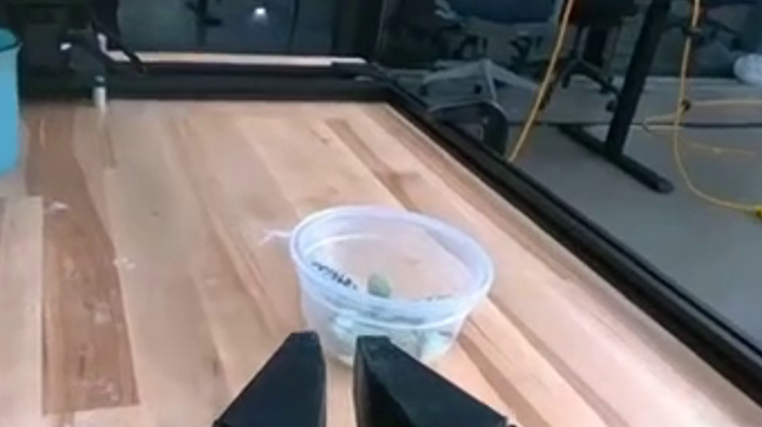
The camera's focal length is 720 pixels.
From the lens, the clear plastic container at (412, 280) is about 41.6 centimeters away.
